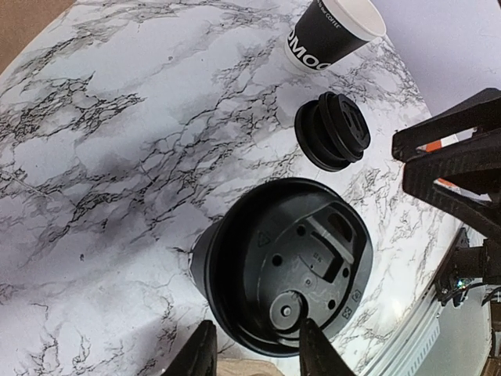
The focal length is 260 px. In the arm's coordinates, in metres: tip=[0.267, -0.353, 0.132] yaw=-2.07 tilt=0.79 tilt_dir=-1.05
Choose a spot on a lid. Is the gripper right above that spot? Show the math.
Lid: pixel (286, 266)
Spot straight below the gripper: (250, 327)
Error right in the image ≈ 0.014 m
Error up in the image ≈ 0.025 m
Image right, in the arm's axes = (cos(yaw), sin(yaw)) = (cos(-2.07), sin(-2.07)) = (-0.479, -0.878)
Image up, in the arm's axes = (-sin(yaw), cos(yaw)) = (0.878, -0.479)
Move = error right * image right + error up * image up = 0.014 * (-0.479, -0.878) + 0.025 * (0.878, -0.479) = (0.015, -0.024) m
New position = tip + move = (0.267, -0.353) + (0.015, -0.024) = (0.282, -0.377) m
Distance to move = sqrt(0.015^2 + (-0.024)^2) = 0.028 m
Lined up (within 0.02 m)? 0.028 >= 0.02, so no
